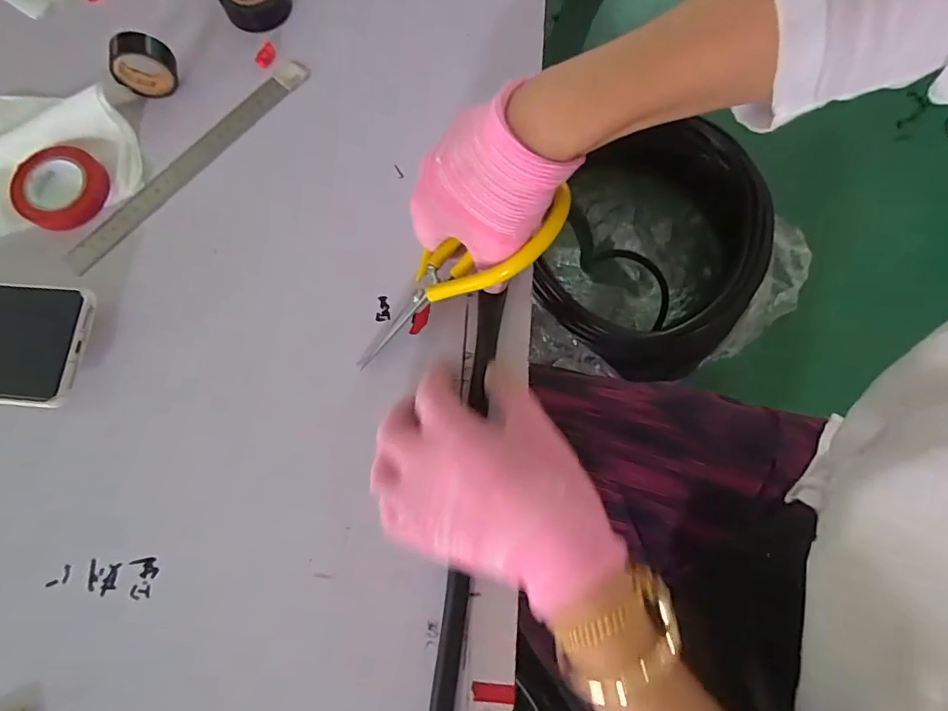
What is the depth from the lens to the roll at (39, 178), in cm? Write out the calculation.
Edges: (8, 187), (110, 187)
Physical span across the line of sight ≈ 7.3 cm
Span in the image = 110 - 8 = 102 px
Focal length ≈ 490 px
Distance = focal length · physical span / span in the image = 490 · 7.3 / 102 = 35.1 cm
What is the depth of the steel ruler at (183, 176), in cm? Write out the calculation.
Edges: (70, 266), (301, 64)
Physical span across the line of sight ≈ 22.7 cm
Span in the image = √((301 - 70)² + (266 - 64)²) = 307 px
Distance = focal length · physical span / span in the image = 490 · 22.7 / 307 = 36.2 cm
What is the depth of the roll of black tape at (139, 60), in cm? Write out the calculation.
Edges: (108, 64), (176, 64)
Physical span across the line of sight ≈ 4.9 cm
Span in the image = 176 - 108 = 68 px
Distance = focal length · physical span / span in the image = 490 · 4.9 / 68 = 35.3 cm
